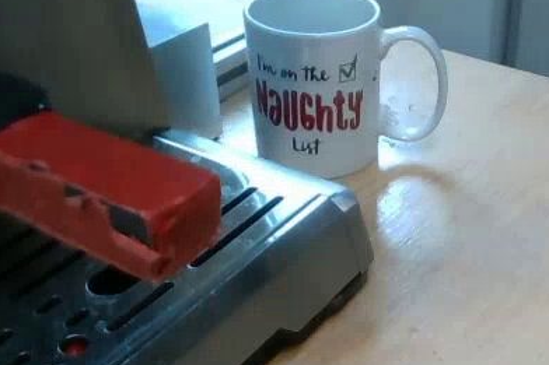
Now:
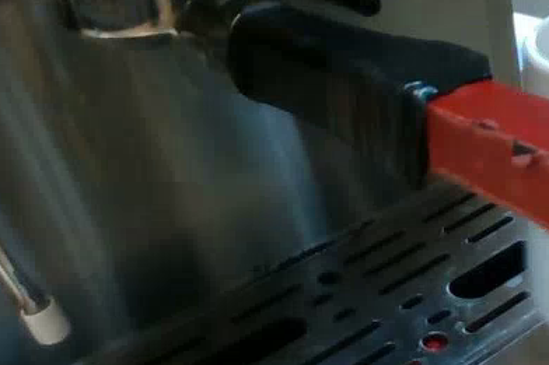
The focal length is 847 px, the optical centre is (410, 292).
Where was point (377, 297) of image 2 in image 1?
[8, 304]
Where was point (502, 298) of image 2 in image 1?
[144, 292]
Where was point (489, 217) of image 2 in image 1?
hidden
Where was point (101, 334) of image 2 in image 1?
out of view
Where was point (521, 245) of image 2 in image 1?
hidden
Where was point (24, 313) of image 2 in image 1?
out of view
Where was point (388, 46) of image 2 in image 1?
out of view
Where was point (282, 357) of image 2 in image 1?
out of view
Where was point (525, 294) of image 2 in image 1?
[169, 284]
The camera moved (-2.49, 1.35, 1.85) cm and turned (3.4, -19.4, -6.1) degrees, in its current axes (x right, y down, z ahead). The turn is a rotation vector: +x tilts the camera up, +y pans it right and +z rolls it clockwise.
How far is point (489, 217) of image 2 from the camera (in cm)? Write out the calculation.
In image 1: hidden, so can't triangulate
Depth ≈ 40.7 cm
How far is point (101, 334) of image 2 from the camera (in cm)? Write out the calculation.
In image 1: out of view, so can't triangulate
Depth ≈ 33.7 cm
